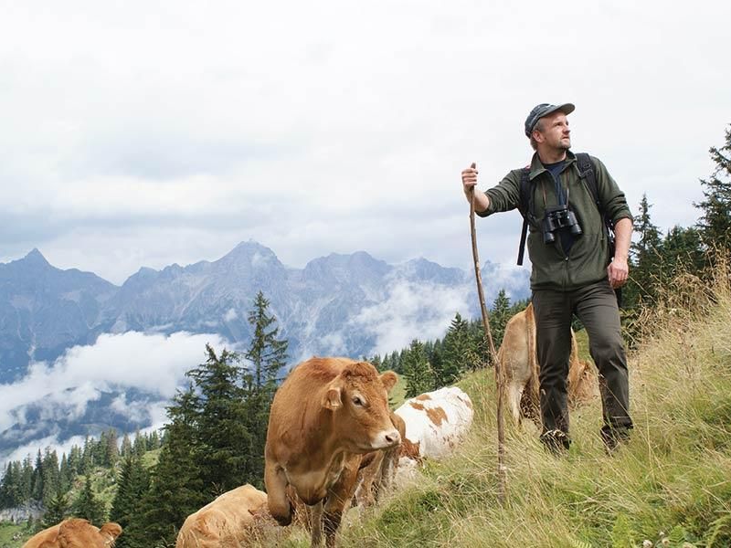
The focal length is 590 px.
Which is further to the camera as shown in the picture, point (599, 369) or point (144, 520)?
point (144, 520)

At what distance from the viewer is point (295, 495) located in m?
6.99

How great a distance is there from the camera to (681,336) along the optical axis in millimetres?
6651

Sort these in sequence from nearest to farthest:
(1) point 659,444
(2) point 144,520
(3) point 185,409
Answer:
(1) point 659,444 < (2) point 144,520 < (3) point 185,409

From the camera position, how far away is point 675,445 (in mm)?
4660

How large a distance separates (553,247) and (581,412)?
10.0 feet

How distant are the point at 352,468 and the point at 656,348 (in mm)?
4668

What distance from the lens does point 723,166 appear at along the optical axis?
133 feet

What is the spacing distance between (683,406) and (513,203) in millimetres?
2359

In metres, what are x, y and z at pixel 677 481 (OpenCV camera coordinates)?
(1.99, 1.33, 3.79)

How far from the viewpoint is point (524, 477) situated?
5.01 meters

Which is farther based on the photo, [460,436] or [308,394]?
[460,436]

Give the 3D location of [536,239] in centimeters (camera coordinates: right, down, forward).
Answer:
(167, -33, 579)

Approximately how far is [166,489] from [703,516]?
3237cm

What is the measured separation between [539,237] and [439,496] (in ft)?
9.08

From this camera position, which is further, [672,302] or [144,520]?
[144,520]

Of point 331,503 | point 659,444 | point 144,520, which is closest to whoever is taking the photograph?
point 659,444

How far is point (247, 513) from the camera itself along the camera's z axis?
1105 cm

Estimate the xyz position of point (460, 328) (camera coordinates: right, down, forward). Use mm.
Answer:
(10853, 6184, 67545)

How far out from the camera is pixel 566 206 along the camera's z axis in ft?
18.2

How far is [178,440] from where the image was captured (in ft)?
113

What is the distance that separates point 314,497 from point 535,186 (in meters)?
4.03

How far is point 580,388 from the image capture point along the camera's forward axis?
9612mm
